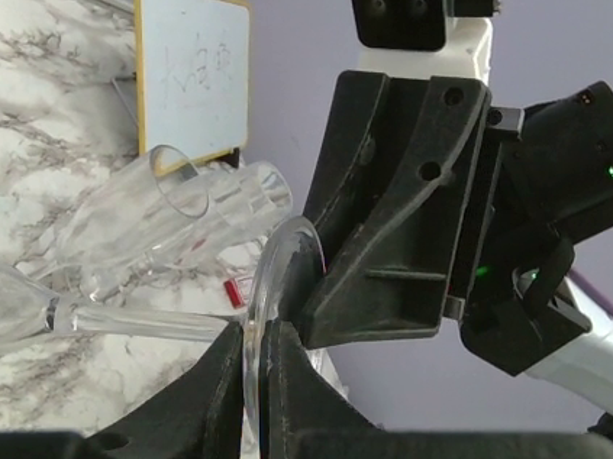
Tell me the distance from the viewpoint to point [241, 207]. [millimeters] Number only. 498
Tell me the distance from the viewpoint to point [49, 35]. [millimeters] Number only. 654
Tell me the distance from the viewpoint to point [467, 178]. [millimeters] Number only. 222
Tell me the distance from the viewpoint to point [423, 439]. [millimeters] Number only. 33
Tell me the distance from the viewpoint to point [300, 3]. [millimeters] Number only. 932
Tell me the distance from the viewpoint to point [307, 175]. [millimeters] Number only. 947
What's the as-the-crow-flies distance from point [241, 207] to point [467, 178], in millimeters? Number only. 301
